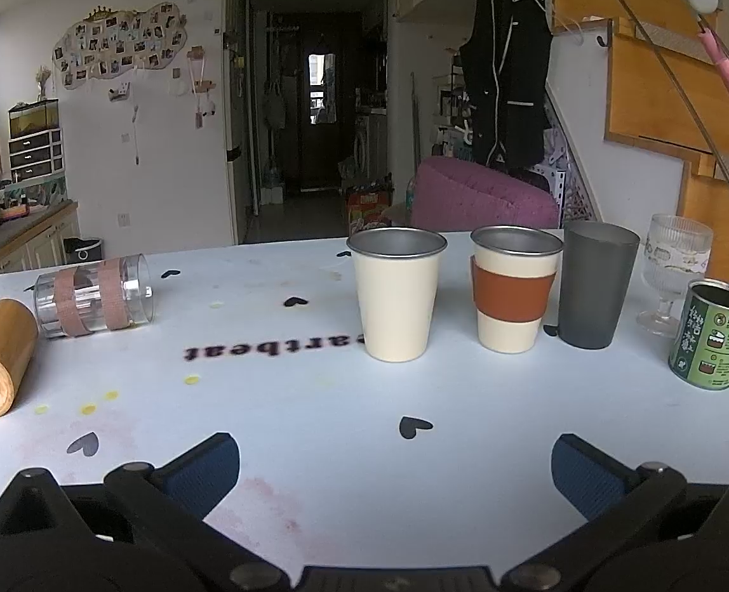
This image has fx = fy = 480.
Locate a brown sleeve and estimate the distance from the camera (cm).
514,288, 38.5 centimetres
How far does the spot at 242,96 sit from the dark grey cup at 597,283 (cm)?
331.3 centimetres
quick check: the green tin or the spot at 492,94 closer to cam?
The green tin
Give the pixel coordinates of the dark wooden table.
Not found
